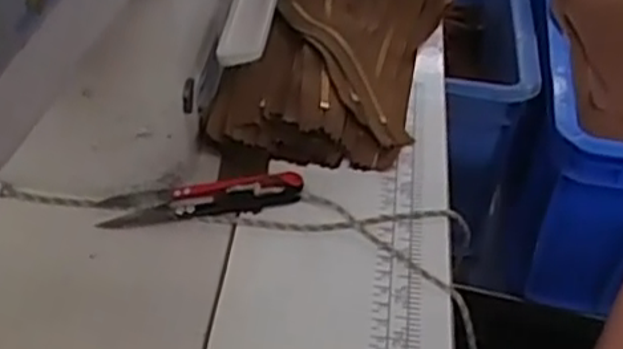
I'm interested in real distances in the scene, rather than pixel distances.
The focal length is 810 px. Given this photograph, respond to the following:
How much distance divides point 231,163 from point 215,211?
46mm

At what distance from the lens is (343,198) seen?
43.3cm

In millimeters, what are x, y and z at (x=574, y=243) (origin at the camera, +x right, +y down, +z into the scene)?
(216, 57, 664)

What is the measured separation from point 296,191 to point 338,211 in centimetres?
2.5

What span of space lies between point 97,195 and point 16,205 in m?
0.041

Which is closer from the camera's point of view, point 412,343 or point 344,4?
point 412,343

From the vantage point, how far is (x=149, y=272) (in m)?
0.397

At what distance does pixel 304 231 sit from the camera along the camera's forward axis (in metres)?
0.417

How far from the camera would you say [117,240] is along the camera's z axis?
0.408 m

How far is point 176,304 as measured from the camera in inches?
15.11

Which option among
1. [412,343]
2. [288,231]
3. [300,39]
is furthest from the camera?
[300,39]

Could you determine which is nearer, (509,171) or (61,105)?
(61,105)

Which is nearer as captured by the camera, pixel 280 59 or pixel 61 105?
pixel 61 105

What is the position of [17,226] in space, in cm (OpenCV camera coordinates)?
(-14.8, 2.6, 40.8)

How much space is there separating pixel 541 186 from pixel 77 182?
43.0 centimetres

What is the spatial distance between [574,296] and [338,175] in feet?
1.140

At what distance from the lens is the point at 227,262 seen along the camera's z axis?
0.401 m

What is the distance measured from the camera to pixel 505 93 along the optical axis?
2.086 feet

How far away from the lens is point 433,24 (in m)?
0.570

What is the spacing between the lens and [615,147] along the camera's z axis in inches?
23.30

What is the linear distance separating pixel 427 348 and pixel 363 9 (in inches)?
10.25

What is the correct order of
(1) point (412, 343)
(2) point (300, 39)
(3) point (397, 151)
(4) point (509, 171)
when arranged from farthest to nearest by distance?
(4) point (509, 171), (2) point (300, 39), (3) point (397, 151), (1) point (412, 343)

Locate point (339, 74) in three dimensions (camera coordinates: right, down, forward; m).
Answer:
(0.017, -0.059, 0.479)
